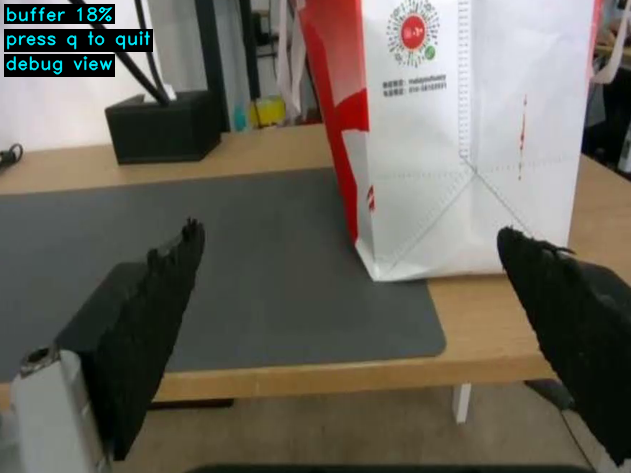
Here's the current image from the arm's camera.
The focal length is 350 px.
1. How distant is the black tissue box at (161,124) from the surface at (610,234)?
784 mm
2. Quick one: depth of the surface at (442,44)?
321 mm
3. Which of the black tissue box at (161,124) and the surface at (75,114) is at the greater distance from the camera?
The surface at (75,114)
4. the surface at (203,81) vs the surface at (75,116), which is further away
The surface at (203,81)
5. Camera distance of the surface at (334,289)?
416 mm
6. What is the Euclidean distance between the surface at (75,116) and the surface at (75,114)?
6 mm
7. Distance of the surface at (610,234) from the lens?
432 mm
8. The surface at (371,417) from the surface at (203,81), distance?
1025 mm
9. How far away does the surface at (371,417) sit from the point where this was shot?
1231 mm
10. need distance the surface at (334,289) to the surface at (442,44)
225 mm
